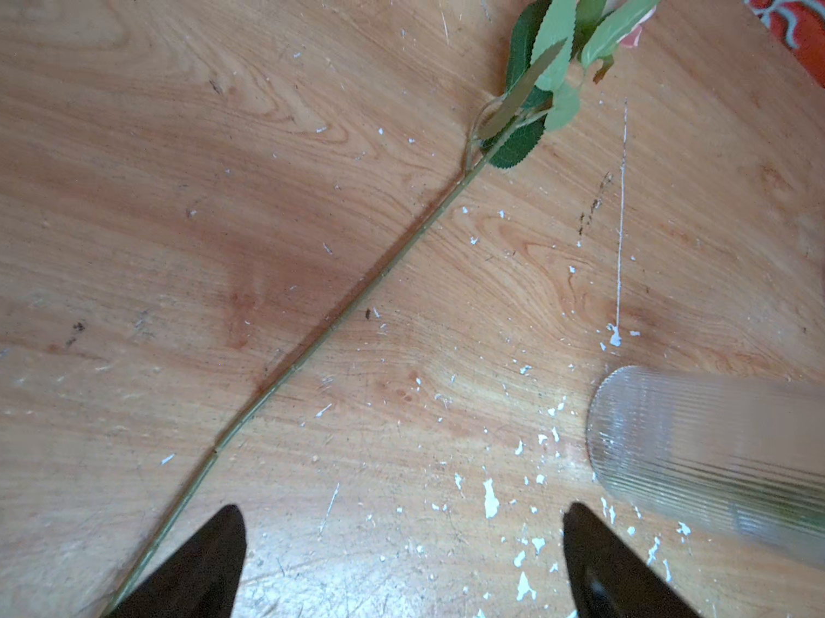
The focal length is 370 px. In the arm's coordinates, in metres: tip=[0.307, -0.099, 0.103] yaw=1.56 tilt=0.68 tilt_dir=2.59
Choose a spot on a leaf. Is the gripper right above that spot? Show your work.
Leaf: at (619, 23)
Going straight down, the gripper lands at: (324, 446)
Offset right in the image ≈ 0.152 m
Offset up in the image ≈ 0.218 m
Image right, in the arm's axes = (cos(yaw), sin(yaw)) = (cos(1.56), sin(1.56)) = (0.011, 1.000)
Image up, in the arm's axes = (-sin(yaw), cos(yaw)) = (-1.000, 0.011)
Move = offset right × image right + offset up × image up = 0.152 × (0.011, 1.000) + 0.218 × (-1.000, 0.011) = (-0.216, 0.154) m
Goal = tip + move = (0.307, -0.099) + (-0.216, 0.154) = (0.091, 0.055) m
Length of the move = √((-0.216)² + 0.154²) = 0.265 m
Lined up (within 0.02 m)? 0.265 ≥ 0.02, so no
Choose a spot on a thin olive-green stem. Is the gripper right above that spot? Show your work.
Thin olive-green stem: at (470, 173)
Going straight down, the gripper lands at: (324, 446)
Offset right in the image ≈ 0.079 m
Offset up in the image ≈ 0.140 m
Image right, in the arm's axes = (cos(yaw), sin(yaw)) = (cos(1.56), sin(1.56)) = (0.011, 1.000)
Image up, in the arm's axes = (-sin(yaw), cos(yaw)) = (-1.000, 0.011)
Move = offset right × image right + offset up × image up = 0.079 × (0.011, 1.000) + 0.140 × (-1.000, 0.011) = (-0.139, 0.081) m
Goal = tip + move = (0.307, -0.099) + (-0.139, 0.081) = (0.168, -0.018) m
Length of the move = √((-0.139)² + 0.081²) = 0.161 m
Lined up (within 0.02 m)? 0.161 ≥ 0.02, so no
